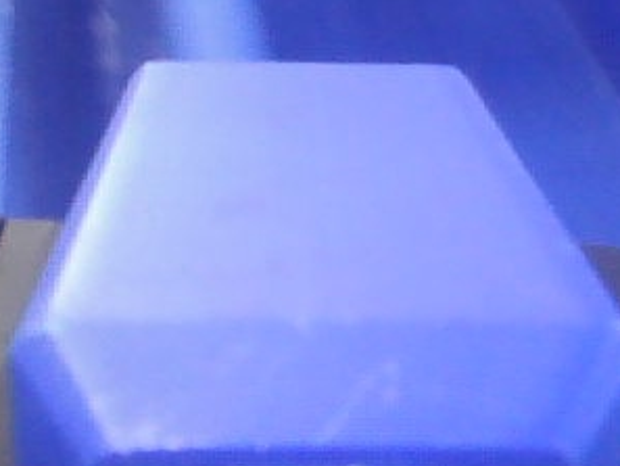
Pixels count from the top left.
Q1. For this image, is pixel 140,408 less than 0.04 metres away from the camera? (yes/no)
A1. no

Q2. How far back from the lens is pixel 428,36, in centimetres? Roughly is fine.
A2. 62 centimetres

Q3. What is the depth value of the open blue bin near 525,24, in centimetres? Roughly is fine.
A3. 63 centimetres

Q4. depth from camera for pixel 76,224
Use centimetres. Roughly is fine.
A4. 9 centimetres

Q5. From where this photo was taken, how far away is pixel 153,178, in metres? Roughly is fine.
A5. 0.10 metres

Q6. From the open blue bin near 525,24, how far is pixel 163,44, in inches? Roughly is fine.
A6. 9 inches

